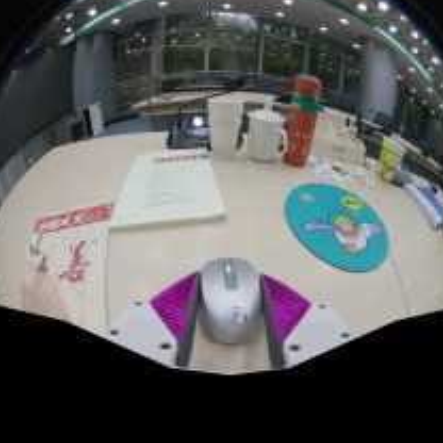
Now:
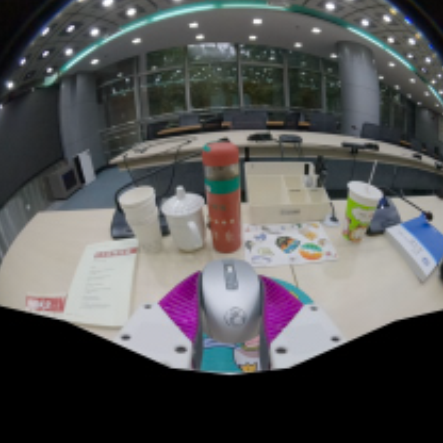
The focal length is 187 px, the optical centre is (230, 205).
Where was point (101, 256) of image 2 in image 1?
[163, 161]
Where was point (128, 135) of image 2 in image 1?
[140, 90]
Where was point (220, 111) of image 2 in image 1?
[236, 76]
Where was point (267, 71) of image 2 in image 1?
[286, 46]
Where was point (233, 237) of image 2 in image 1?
[306, 152]
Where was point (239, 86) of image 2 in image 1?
[259, 55]
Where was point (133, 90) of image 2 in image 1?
[149, 49]
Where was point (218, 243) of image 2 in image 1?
[292, 156]
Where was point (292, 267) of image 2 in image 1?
[349, 185]
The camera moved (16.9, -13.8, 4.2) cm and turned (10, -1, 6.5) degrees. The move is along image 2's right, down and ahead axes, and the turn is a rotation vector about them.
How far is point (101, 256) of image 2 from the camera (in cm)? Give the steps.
Same point in image 1: (163, 161)
Lens distortion: too large to triangulate
Estimated depth: about 36.5 cm
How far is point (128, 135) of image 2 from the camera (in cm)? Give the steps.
Same point in image 1: (140, 90)
Lens distortion: too large to triangulate
Estimated depth: about 439.7 cm
